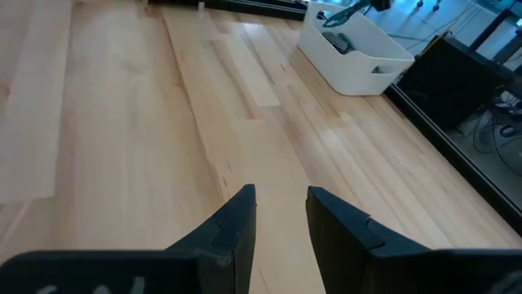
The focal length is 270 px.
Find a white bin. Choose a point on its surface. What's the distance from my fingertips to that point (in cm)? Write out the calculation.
Where the fingertips would meet: at (284, 193), depth ~ 10.9 cm
White bin: at (345, 69), depth ~ 43.8 cm
Forward = object depth - fingertip depth = 43.8 - 10.9 = 32.9 cm
Right of the fingertips ~ 13.3 cm
Down from the fingertips ~ -14.9 cm
Total distance = sqrt(forward**2 + right**2 + down**2) = sqrt(32.9**2 + 13.3**2 + (-14.9)**2) = 38.5 cm
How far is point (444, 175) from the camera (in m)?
0.40
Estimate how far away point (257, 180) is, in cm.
29.1
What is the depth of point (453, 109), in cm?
213.7
